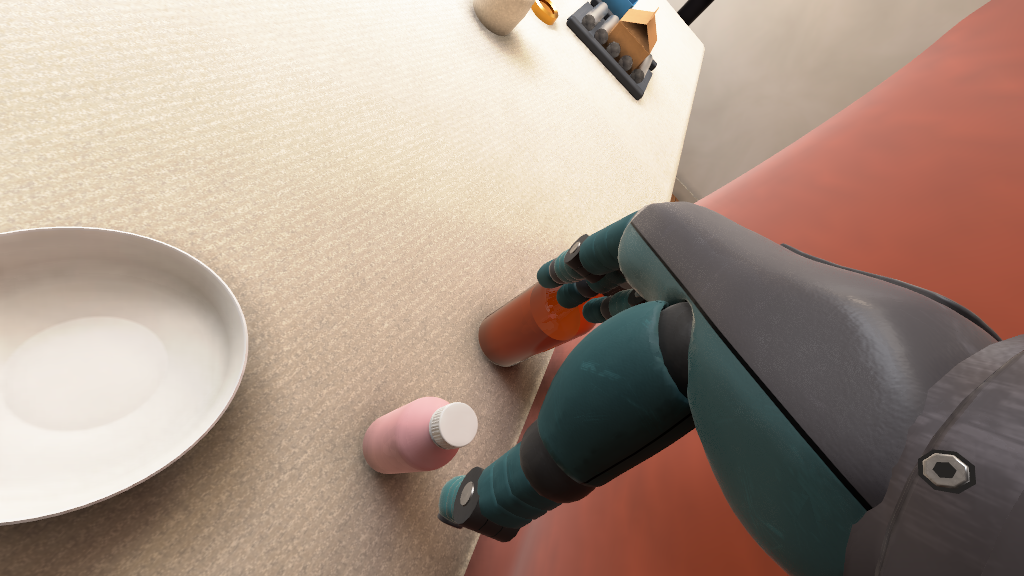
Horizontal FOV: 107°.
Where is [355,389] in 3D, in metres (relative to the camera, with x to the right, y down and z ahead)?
(-0.147, 0.095, 0.361)

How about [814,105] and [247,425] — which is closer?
[247,425]

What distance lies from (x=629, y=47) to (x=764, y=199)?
835 millimetres

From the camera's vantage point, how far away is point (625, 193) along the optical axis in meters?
0.78

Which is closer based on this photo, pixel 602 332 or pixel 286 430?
pixel 602 332

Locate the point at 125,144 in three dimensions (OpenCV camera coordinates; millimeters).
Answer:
(-338, -125, 336)

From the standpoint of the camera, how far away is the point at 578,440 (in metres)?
0.09

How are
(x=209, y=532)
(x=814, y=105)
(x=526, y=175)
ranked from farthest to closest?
1. (x=814, y=105)
2. (x=526, y=175)
3. (x=209, y=532)

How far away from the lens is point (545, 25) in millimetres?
876

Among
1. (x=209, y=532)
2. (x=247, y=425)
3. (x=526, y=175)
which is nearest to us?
(x=209, y=532)

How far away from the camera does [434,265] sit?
0.46 m

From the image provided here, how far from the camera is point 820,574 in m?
0.05

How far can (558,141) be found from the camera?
2.354ft

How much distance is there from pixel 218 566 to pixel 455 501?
0.880ft

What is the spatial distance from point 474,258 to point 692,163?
8.051 ft

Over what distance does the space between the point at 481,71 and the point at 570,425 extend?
28.12 inches

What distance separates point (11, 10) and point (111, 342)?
1.025ft

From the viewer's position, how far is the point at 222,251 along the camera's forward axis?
13.59 inches

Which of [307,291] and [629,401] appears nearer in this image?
[629,401]

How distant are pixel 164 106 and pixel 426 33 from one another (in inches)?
15.92

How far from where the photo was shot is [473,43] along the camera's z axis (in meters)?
0.69

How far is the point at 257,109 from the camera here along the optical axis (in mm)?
416

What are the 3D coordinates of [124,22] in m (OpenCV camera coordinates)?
(-0.378, -0.259, 0.376)
